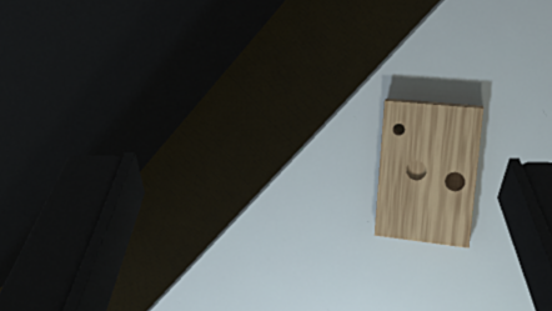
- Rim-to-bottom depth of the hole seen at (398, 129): 0.5 inches
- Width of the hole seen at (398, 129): 0.3 inches
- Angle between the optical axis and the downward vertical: 21°
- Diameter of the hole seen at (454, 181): 0.5 inches
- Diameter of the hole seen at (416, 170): 0.5 inches
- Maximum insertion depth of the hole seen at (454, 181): 0.4 inches
